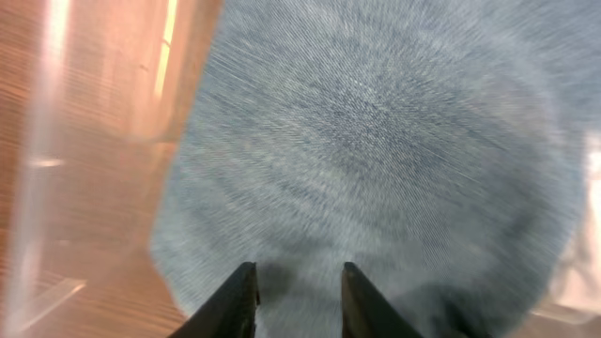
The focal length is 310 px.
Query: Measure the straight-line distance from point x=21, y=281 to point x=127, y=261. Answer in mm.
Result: 85 mm
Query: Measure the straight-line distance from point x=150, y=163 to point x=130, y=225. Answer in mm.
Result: 52 mm
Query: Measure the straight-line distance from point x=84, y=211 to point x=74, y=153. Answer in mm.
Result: 45 mm
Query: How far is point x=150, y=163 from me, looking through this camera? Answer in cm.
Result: 22.6 cm
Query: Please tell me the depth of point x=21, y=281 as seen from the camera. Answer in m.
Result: 0.238 m
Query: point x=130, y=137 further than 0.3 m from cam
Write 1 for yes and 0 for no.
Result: 0
